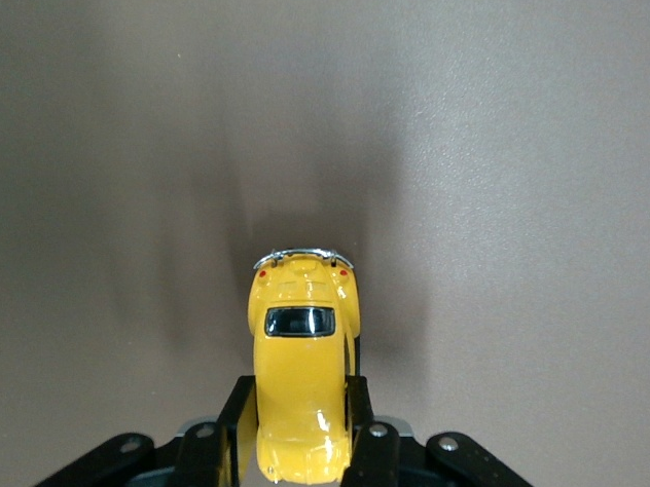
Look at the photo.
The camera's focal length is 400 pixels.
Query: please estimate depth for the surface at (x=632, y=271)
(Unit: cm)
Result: 16.5 cm.
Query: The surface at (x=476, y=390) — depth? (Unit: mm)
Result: 182 mm.
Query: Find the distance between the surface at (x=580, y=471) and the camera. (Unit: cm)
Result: 18.7 cm.
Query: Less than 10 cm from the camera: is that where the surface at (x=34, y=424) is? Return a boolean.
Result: False
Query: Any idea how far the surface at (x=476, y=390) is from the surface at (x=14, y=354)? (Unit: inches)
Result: 8.9 in.
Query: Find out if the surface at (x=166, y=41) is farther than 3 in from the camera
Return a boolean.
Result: True
